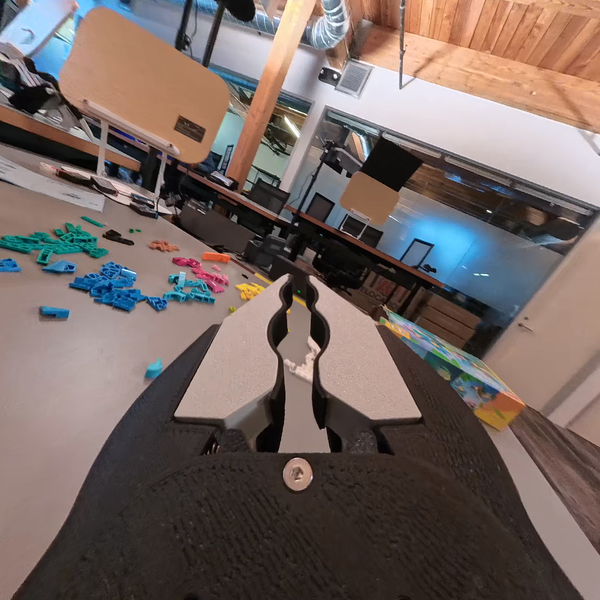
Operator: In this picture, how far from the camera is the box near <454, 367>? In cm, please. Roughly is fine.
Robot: 43
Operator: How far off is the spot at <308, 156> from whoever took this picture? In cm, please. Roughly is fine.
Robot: 402
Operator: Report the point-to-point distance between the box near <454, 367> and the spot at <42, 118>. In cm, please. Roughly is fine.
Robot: 119
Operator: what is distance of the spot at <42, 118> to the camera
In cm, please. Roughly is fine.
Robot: 70
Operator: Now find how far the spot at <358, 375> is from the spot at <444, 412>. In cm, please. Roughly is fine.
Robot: 2
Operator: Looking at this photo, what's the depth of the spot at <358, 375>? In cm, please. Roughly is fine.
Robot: 8
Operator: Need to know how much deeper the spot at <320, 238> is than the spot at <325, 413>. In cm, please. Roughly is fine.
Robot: 176
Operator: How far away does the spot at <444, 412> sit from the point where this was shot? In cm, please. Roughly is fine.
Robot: 7
